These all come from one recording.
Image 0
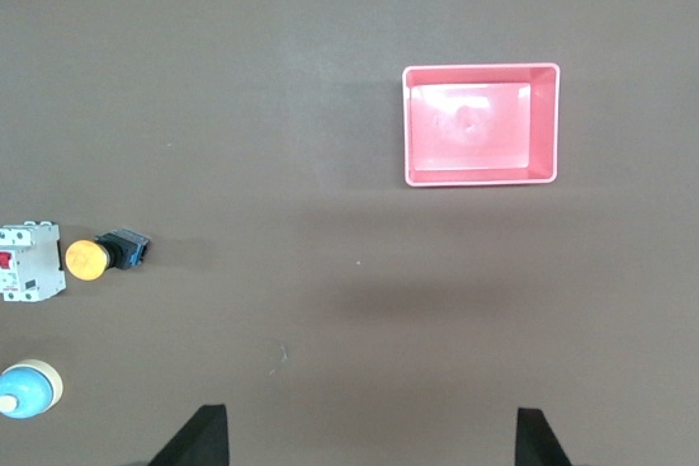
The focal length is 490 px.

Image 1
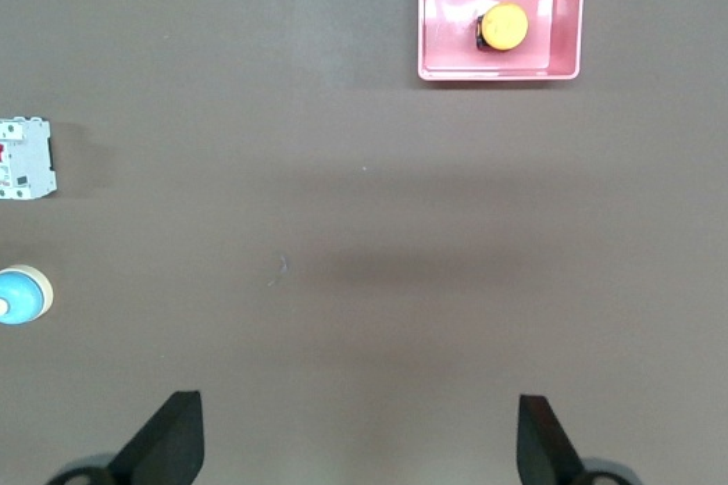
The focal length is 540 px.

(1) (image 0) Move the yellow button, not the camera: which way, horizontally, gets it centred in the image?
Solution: Right
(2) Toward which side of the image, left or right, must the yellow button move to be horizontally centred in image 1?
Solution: Left
